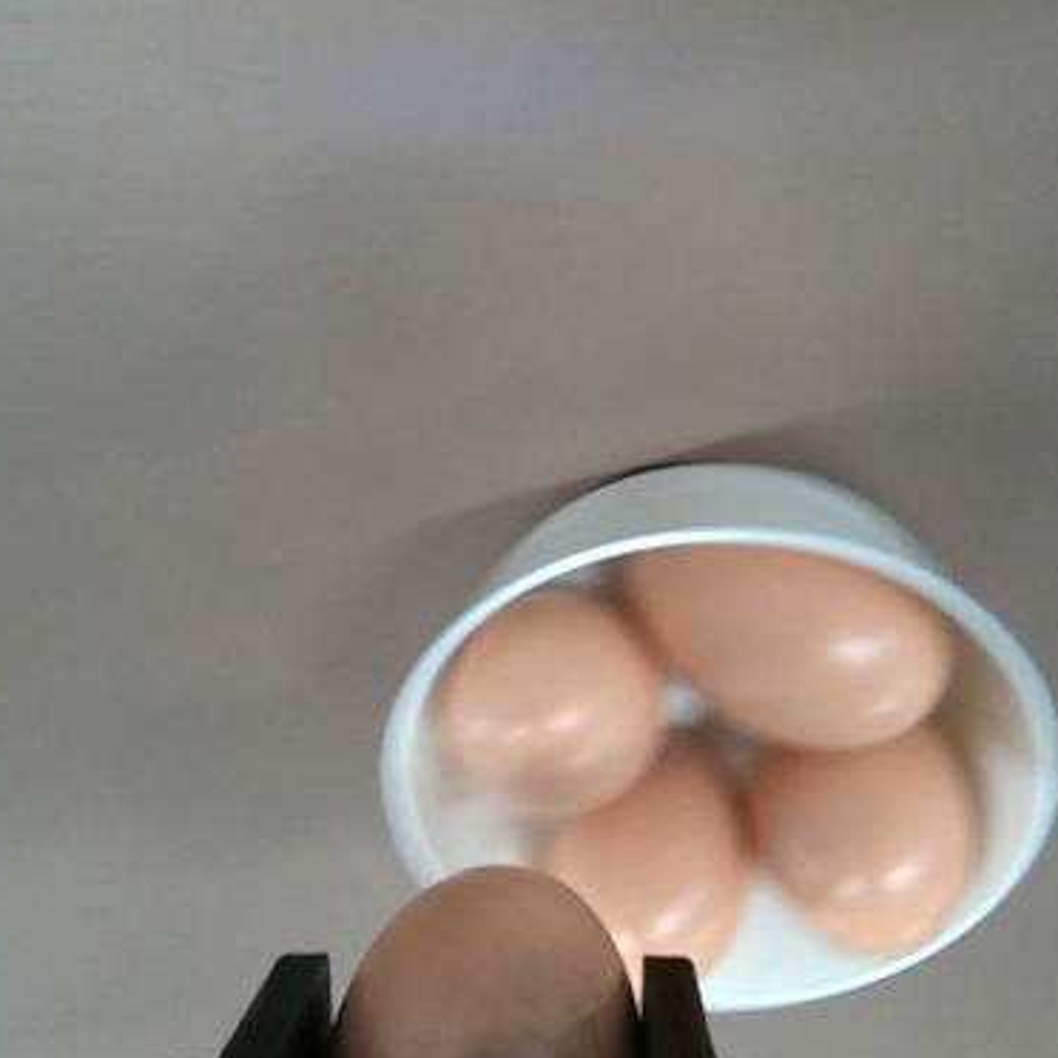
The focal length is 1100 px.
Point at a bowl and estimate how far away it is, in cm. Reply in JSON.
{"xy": [450, 826], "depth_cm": 22.1}
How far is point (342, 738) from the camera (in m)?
0.26
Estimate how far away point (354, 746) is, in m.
0.26
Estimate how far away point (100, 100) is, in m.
0.18
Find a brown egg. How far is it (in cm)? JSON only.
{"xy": [868, 831], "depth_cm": 20.3}
